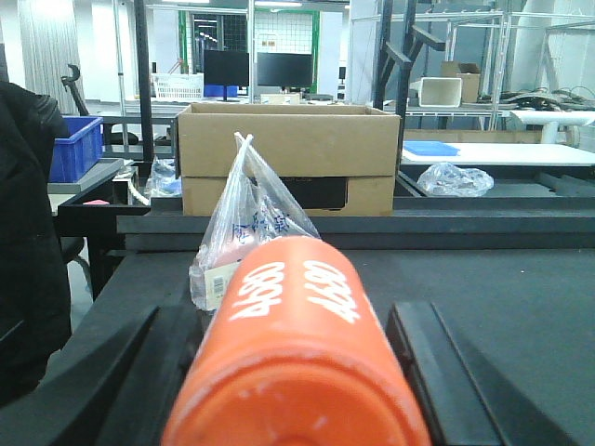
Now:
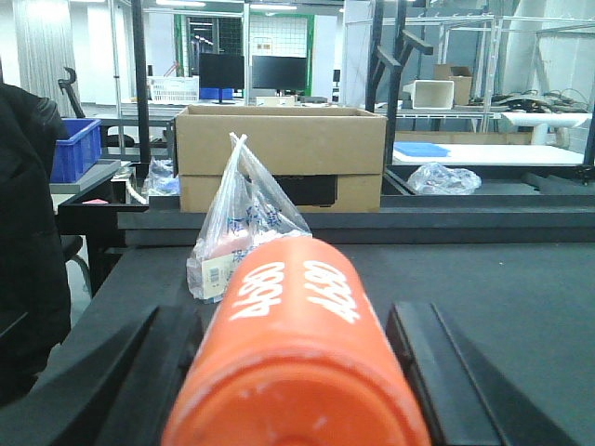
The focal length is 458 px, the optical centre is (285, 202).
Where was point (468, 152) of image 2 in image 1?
[477, 151]
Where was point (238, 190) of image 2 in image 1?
[244, 193]
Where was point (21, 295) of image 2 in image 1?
[18, 301]
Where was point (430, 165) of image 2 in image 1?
[441, 165]
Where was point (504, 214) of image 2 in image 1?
[522, 218]
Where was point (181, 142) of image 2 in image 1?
[184, 142]
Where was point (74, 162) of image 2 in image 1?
[75, 161]
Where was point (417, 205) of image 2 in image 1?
[431, 208]
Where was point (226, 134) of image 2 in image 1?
[231, 133]
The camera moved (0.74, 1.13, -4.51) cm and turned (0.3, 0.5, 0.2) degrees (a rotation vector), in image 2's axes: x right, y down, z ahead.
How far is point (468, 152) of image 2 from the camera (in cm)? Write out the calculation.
Same point in image 1: (477, 151)
Lens distortion: small
Corrected for the turn = (477, 151) rotated by (-0.3, -0.5, -0.2) degrees = (472, 153)
Parallax in x = 472 - 468 = 4 px, too small to triangulate
Depth by eye ≈ 232.8 cm
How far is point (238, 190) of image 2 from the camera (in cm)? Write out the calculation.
Same point in image 1: (244, 193)
Lens distortion: small
Corrected for the turn = (244, 193) rotated by (-0.3, -0.5, -0.2) degrees = (240, 196)
Parallax in y = 196 - 190 = 6 px, too small to triangulate
Depth by eye ≈ 79.2 cm
